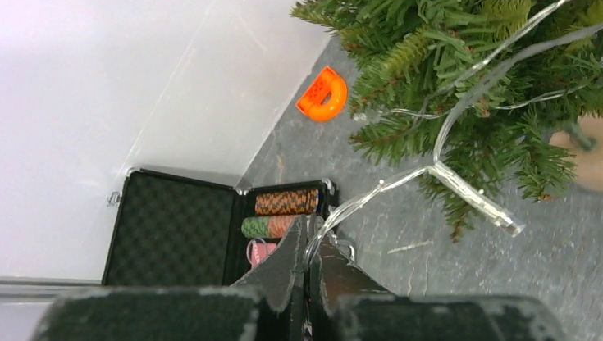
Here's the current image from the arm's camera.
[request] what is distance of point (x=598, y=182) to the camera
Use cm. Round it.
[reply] 37
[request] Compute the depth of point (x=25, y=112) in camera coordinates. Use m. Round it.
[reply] 0.51
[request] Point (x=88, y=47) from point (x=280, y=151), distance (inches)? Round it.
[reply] 14
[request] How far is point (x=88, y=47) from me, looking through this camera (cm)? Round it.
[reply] 52
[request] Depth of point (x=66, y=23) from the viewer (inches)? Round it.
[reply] 19
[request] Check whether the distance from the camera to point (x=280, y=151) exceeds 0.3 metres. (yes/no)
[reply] Yes
